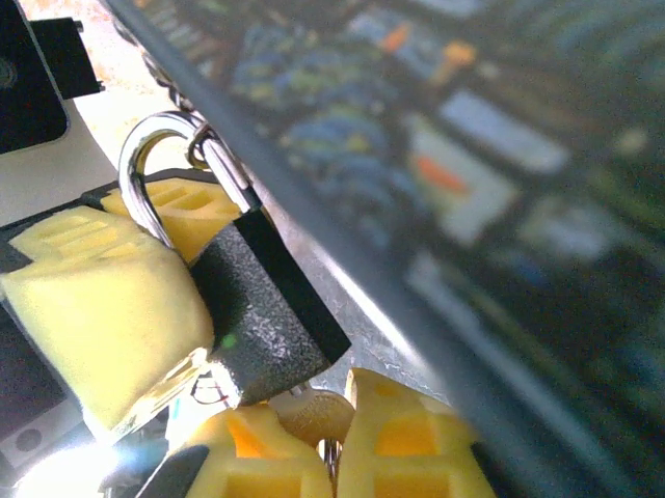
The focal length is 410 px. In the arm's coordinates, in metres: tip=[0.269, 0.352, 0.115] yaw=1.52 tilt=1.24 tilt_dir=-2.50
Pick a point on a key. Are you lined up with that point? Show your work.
Key: pixel (309, 412)
Going straight down, the gripper lands at: (338, 398)
Offset right in the picture: about 0.014 m (as if seen from straight overhead; perspective puts the point's pixel left of the landing spot)
Offset up in the picture: about -0.003 m
Picture right, in the arm's axes = (cos(yaw), sin(yaw)) = (cos(1.52), sin(1.52)) = (0.051, 0.999)
Picture up, in the arm's axes = (-sin(yaw), cos(yaw)) = (-0.999, 0.051)
Move = offset right * picture right + offset up * picture up = 0.014 * (0.051, 0.999) + (-0.003) * (-0.999, 0.051) = (0.004, 0.014) m
Target = tip + move = (0.269, 0.352) + (0.004, 0.014) = (0.273, 0.366) m
Distance to move = sqrt(0.004^2 + 0.014^2) = 0.015 m
Lined up (within 0.02 m)? 0.015 < 0.02, so yes
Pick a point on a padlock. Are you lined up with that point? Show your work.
Padlock: pixel (265, 311)
Going straight down, the gripper lands at: (338, 398)
Offset right in the picture: about 0.025 m (as if seen from straight overhead; perspective puts the point's pixel left of the landing spot)
Offset up in the picture: about 0.012 m
Picture right, in the arm's axes = (cos(yaw), sin(yaw)) = (cos(1.52), sin(1.52)) = (0.051, 0.999)
Picture up, in the arm's axes = (-sin(yaw), cos(yaw)) = (-0.999, 0.051)
Move = offset right * picture right + offset up * picture up = 0.025 * (0.051, 0.999) + 0.012 * (-0.999, 0.051) = (-0.011, 0.026) m
Target = tip + move = (0.269, 0.352) + (-0.011, 0.026) = (0.258, 0.378) m
Distance to move = sqrt((-0.011)^2 + 0.026^2) = 0.028 m
Lined up (within 0.02 m)? 0.028 >= 0.02, so no
